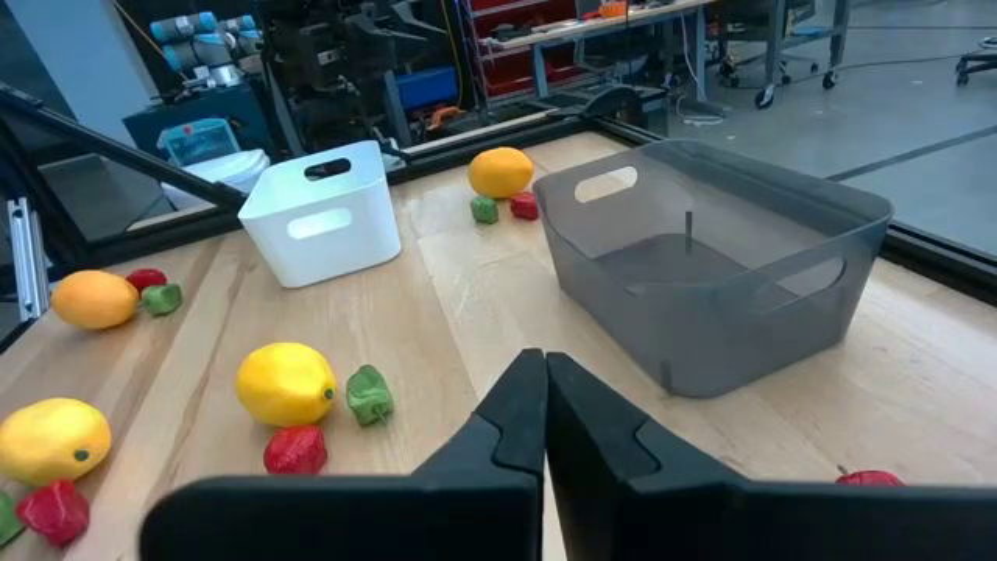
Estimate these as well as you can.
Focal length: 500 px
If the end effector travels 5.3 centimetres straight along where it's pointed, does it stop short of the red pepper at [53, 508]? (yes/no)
Yes.
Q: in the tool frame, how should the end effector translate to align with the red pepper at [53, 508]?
25.5 centimetres to the left; 15.5 centimetres down.
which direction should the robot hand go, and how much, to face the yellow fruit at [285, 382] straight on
13.9 centimetres to the left; 10.4 centimetres down.
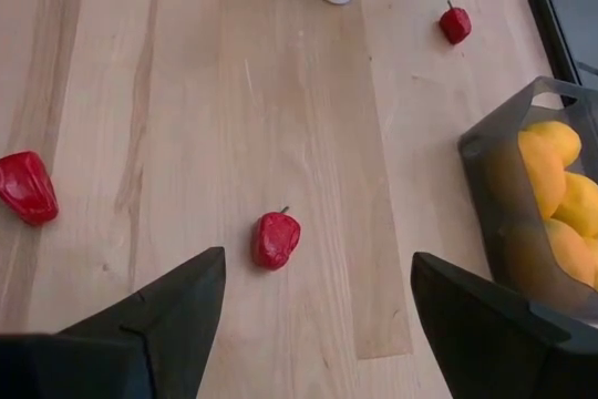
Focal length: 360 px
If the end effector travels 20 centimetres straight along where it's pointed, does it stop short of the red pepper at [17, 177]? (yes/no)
No.
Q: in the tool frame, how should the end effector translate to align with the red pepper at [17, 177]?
14.3 centimetres to the left; 0.6 centimetres up.
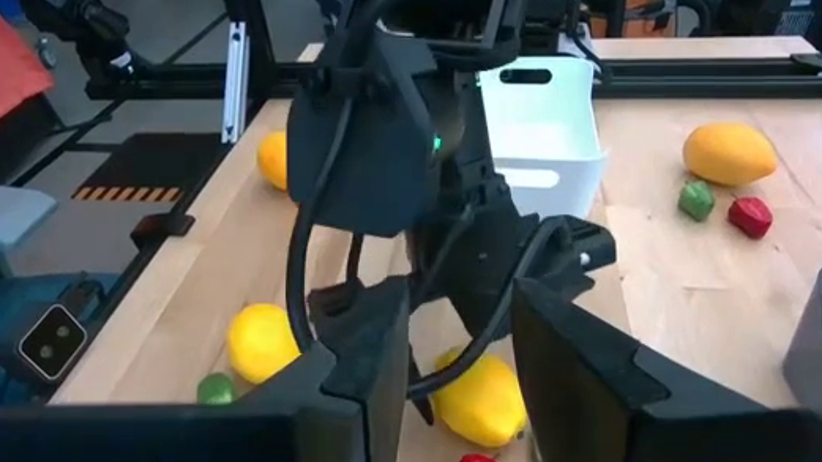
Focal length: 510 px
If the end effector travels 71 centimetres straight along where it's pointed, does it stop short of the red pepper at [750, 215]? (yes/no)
No.
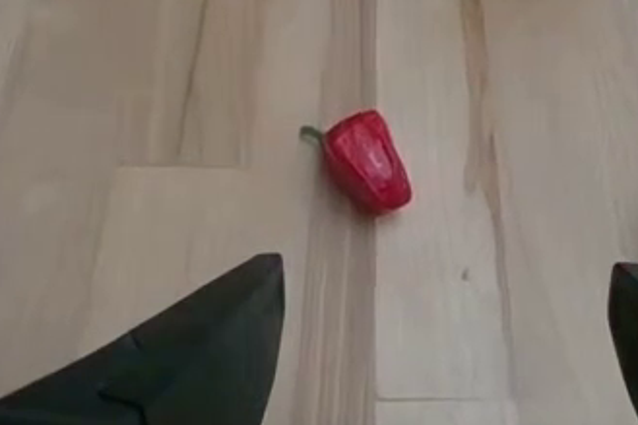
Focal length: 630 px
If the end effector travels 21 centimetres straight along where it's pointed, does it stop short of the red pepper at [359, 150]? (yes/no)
No.
